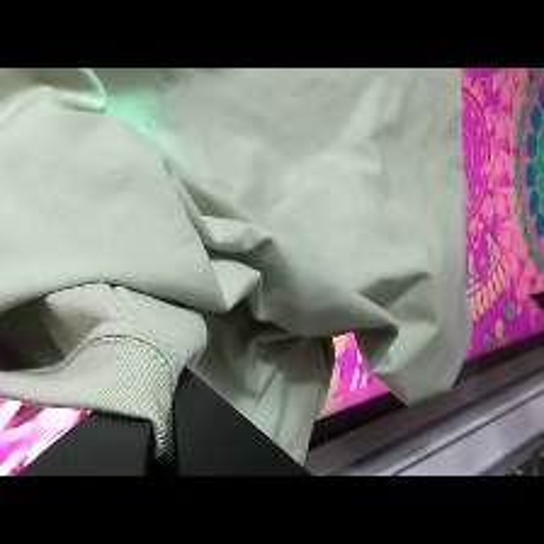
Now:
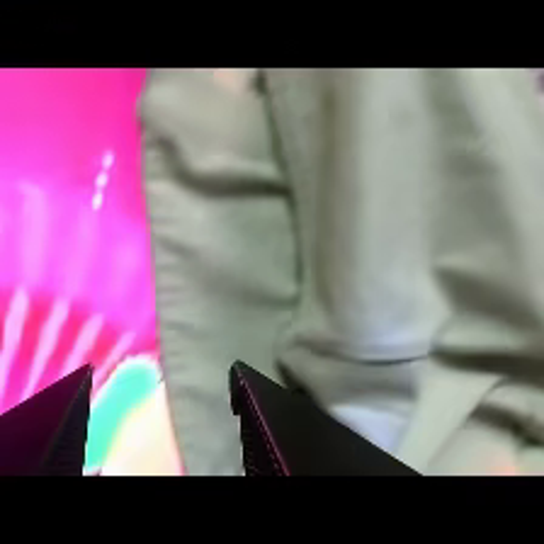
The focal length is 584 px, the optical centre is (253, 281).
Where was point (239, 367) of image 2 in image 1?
on the gripper
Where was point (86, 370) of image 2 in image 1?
on the gripper
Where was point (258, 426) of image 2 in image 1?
on the gripper
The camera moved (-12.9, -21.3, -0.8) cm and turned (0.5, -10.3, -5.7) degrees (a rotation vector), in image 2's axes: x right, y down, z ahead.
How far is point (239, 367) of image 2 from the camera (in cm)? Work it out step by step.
In image 1: it moves with the camera, so can't triangulate
Depth ≈ 15.8 cm
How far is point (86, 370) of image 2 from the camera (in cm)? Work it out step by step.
In image 1: it moves with the camera, so can't triangulate
Depth ≈ 15.2 cm
